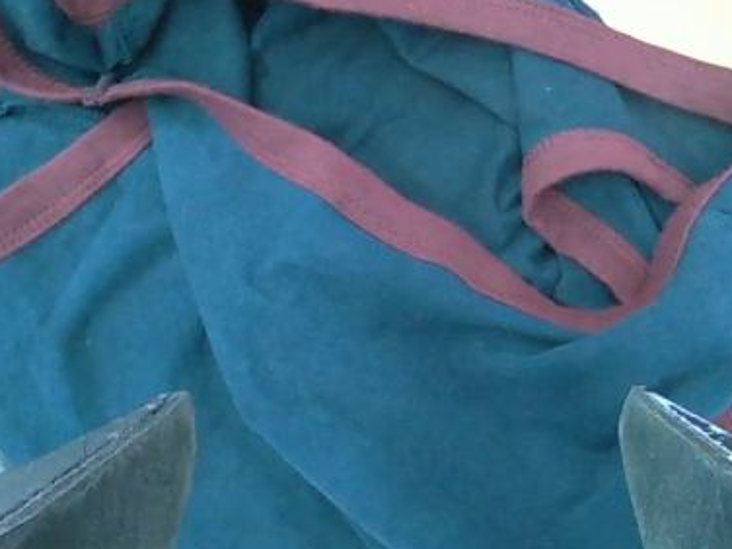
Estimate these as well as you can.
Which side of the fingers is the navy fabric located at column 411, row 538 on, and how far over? 1 mm right
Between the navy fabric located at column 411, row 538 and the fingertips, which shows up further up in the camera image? the fingertips
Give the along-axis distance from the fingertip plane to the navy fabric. 15 mm
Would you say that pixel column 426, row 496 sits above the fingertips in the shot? no
